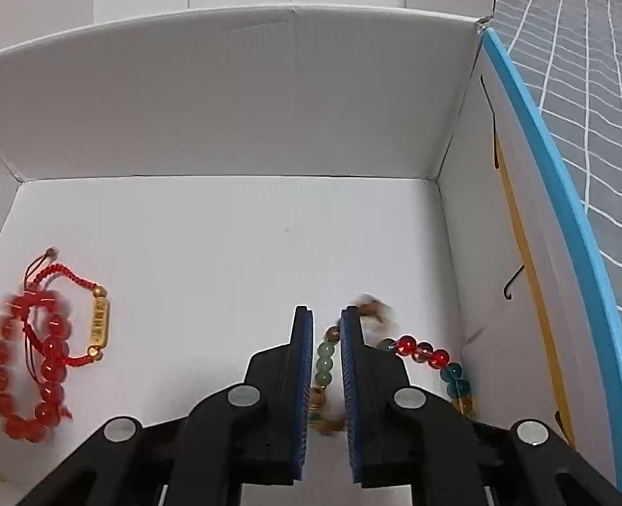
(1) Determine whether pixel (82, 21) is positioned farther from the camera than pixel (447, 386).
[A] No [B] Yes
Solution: B
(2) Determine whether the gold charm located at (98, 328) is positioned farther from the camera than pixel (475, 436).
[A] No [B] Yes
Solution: B
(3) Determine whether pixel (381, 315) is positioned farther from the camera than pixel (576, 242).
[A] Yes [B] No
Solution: A
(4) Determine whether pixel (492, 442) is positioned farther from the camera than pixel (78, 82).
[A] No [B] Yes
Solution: A
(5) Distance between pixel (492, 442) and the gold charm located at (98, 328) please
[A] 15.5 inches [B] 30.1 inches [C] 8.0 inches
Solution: C
